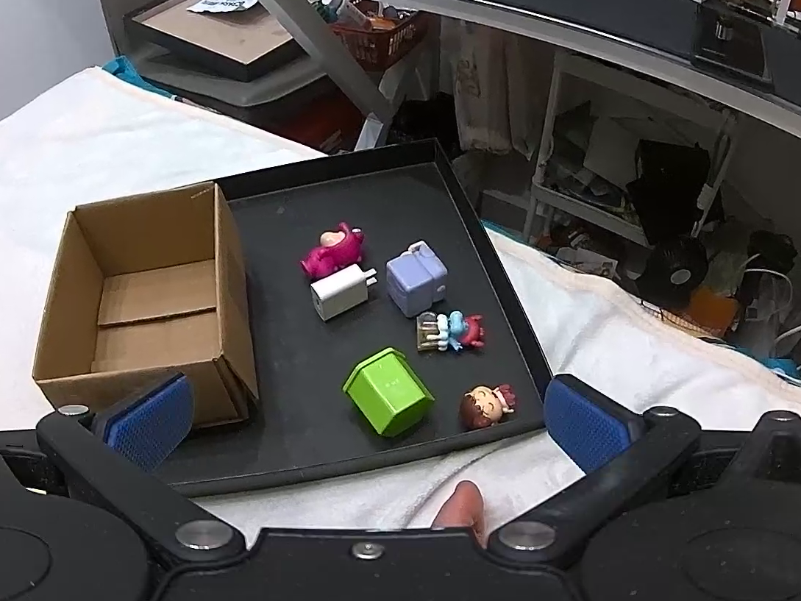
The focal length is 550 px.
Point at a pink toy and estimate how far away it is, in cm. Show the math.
Pixel: (334, 249)
Opposite edges: (304, 273), (362, 234)
Span in the image = √((362 − 304)² + (273 − 234)²) = 70 px
Real span ≈ 6.5 cm
Distance from the camera = focal length × real span / span in the image = 550 × 6.5 / 70 = 51.1 cm
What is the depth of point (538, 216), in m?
0.93
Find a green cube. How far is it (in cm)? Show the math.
Pixel: (388, 393)
Opposite edges: (362, 414), (415, 372)
Span in the image = √((415 − 362)² + (414 − 372)²) = 68 px
Real span ≈ 5.0 cm
Distance from the camera = focal length × real span / span in the image = 550 × 5.0 / 68 = 40.4 cm
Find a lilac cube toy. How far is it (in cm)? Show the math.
Pixel: (415, 275)
Opposite edges: (400, 255), (433, 305)
Span in the image = √((433 − 400)² + (305 − 255)²) = 60 px
Real span ≈ 5.2 cm
Distance from the camera = focal length × real span / span in the image = 550 × 5.2 / 60 = 47.7 cm
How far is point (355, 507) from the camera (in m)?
0.36
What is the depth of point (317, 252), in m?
0.50
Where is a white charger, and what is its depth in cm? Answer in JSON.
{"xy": [340, 295], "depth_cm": 46.6}
